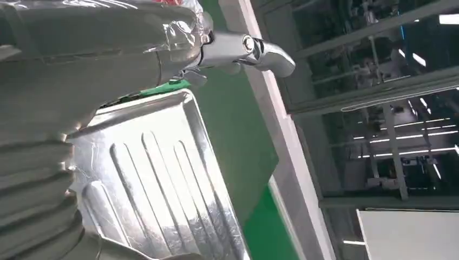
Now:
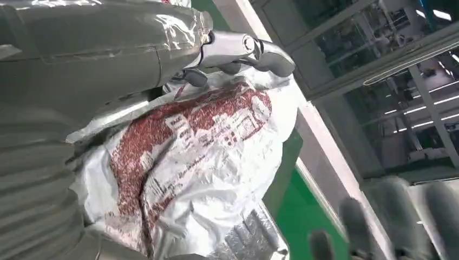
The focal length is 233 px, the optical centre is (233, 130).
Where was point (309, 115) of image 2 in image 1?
[287, 128]
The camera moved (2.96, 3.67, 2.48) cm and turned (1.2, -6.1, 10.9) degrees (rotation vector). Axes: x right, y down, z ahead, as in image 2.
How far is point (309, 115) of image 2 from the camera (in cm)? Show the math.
Match in image 1: (287, 128)
Lens distortion: small
Corrected for the turn = (287, 128) rotated by (-1.2, 6.1, -10.9) degrees = (313, 120)
Disparity in y = 120 - 115 = 5 px, too small to triangulate
Depth by eye ≈ 218.0 cm
